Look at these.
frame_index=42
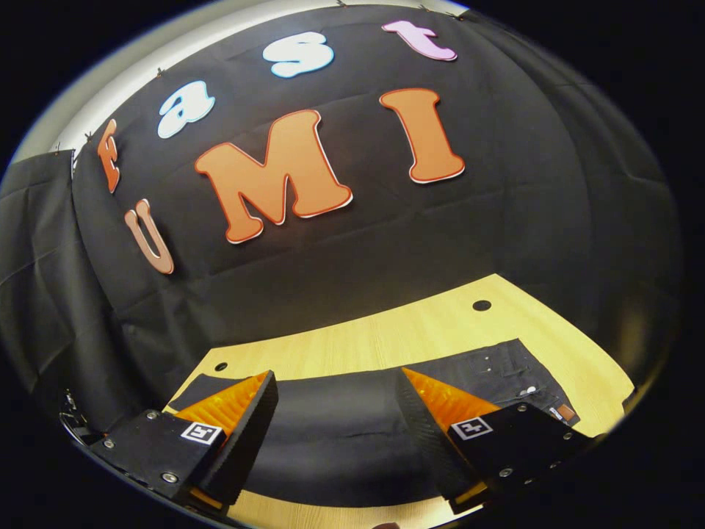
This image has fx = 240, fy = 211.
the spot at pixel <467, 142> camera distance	528mm
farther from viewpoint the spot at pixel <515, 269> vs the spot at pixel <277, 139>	The spot at pixel <515, 269>
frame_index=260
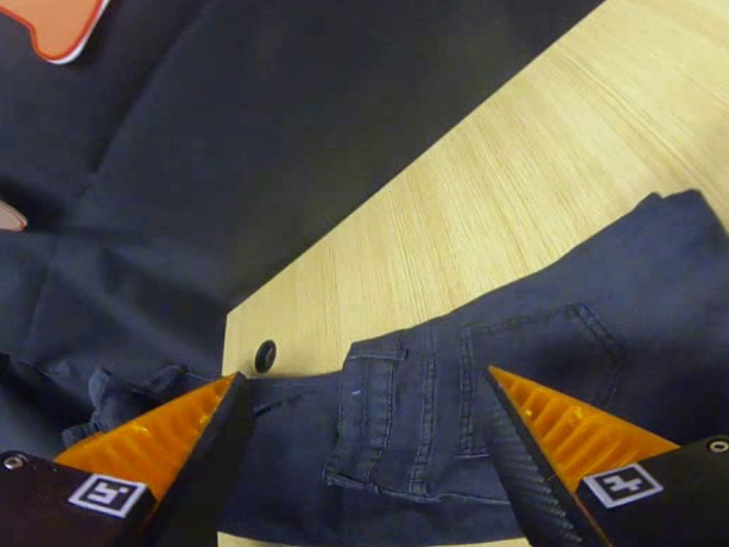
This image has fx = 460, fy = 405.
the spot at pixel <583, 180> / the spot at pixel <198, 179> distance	380mm
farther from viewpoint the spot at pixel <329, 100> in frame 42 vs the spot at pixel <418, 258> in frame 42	The spot at pixel <418, 258> in frame 42
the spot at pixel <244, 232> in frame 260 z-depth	538mm
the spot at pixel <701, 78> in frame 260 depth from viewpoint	251mm
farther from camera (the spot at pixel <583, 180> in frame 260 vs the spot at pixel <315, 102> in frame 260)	The spot at pixel <315, 102> in frame 260
